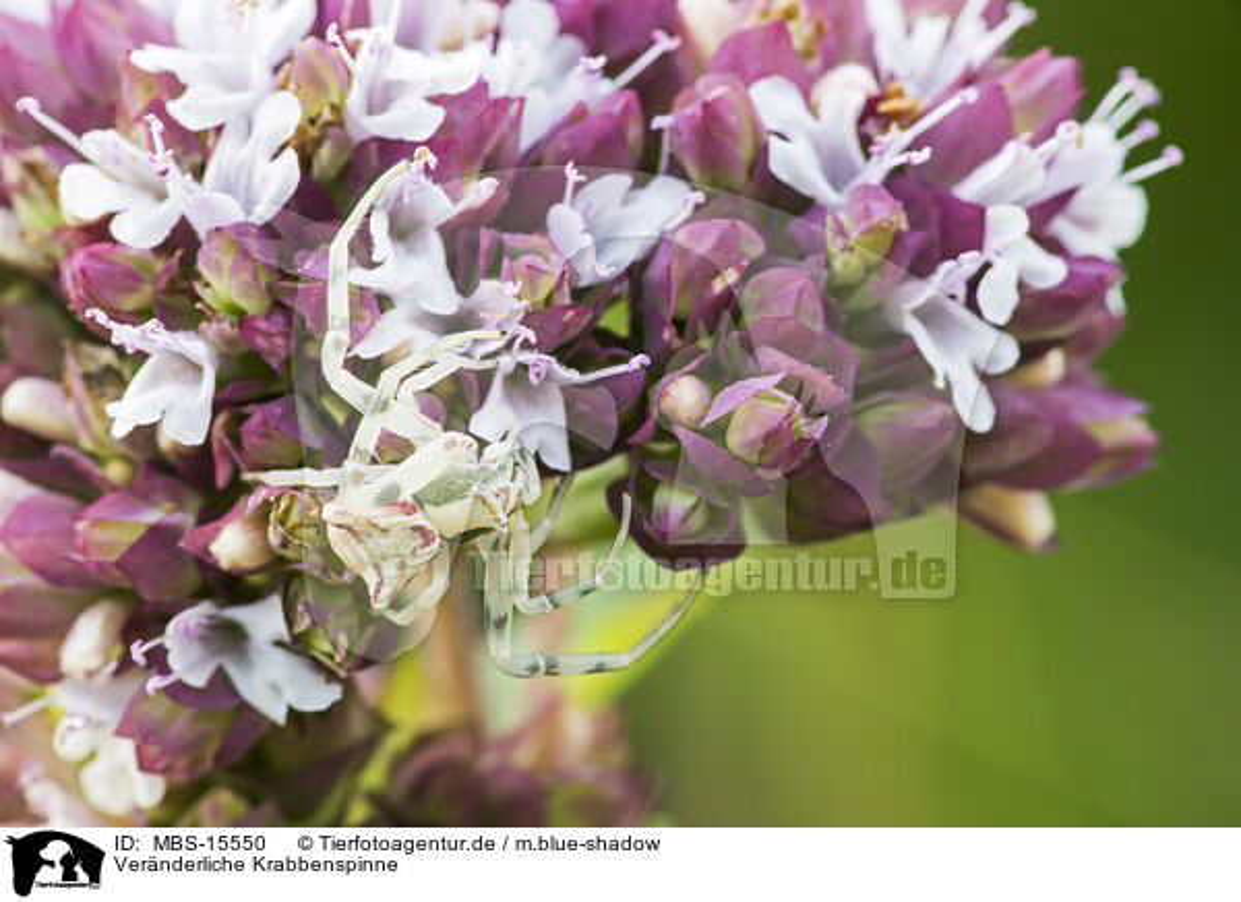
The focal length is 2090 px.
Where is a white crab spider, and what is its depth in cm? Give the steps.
Pixel: (445, 489)
Endpoints: (329, 249), (557, 671)
Apparent size = sqrt((557 - 329)^2 + (671 - 249)^2) = 480 px
Actual size: about 1.7 cm
Distance from the camera = focal length * actual size / apparent size = 2090 * 1.7 / 480 = 7.4 cm
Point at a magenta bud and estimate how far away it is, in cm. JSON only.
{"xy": [716, 131], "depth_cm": 7.3}
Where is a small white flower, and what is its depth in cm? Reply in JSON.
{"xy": [836, 135], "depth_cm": 7.4}
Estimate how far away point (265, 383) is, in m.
0.072
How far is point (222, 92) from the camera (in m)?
0.072
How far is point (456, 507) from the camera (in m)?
0.074
